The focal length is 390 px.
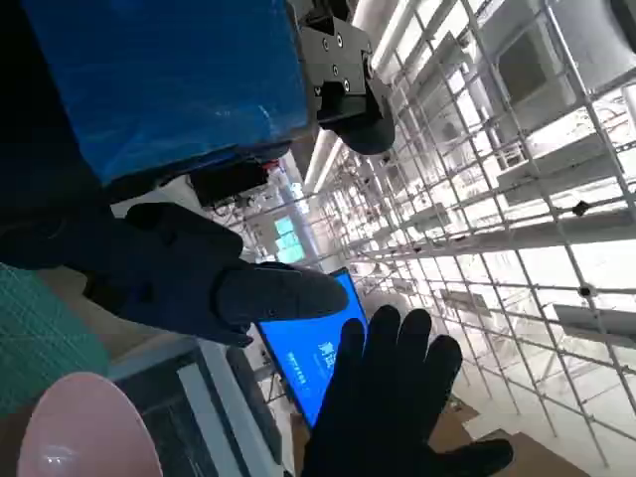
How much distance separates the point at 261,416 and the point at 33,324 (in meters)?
0.896

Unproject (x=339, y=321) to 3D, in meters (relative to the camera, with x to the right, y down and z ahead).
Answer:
(0.073, 0.260, 1.261)

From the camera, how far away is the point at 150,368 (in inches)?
44.80

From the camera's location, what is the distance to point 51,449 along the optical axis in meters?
0.320

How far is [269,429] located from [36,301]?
963 millimetres

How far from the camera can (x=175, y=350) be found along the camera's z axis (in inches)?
44.82

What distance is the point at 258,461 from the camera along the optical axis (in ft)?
3.389

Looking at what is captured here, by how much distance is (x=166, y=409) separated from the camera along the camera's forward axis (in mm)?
1149

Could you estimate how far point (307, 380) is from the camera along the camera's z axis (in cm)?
124.2

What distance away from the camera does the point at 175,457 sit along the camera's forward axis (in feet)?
3.776

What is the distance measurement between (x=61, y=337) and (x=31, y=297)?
6.1 centimetres

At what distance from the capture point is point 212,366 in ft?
3.423

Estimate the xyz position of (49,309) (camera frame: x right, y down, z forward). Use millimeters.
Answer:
(-326, 84, 471)
